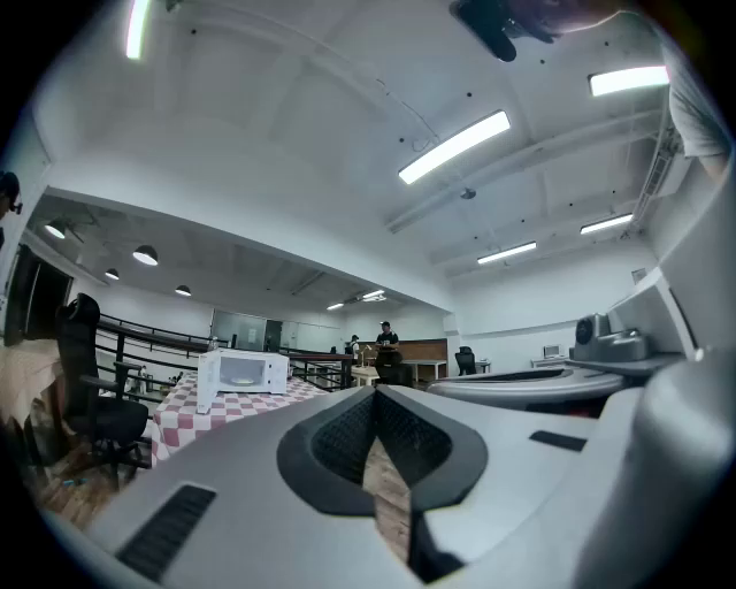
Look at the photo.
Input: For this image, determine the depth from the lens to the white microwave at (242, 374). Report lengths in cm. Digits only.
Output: 101.4
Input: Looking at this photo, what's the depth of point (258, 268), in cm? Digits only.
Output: 503.9
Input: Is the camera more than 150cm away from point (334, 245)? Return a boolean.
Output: True
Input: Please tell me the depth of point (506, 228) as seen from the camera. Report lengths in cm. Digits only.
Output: 302.3
